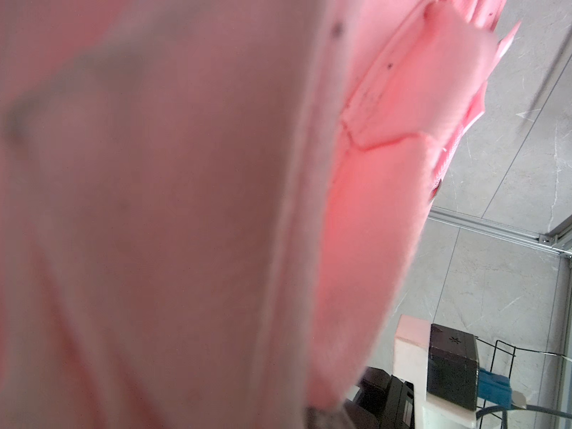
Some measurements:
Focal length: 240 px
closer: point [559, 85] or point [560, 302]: Point [559, 85]
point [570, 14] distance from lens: 31 centimetres
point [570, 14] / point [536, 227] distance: 60 centimetres
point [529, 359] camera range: 64 centimetres
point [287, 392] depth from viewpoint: 7 centimetres
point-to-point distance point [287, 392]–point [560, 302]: 98 centimetres
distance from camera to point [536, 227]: 70 centimetres
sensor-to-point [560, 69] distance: 36 centimetres
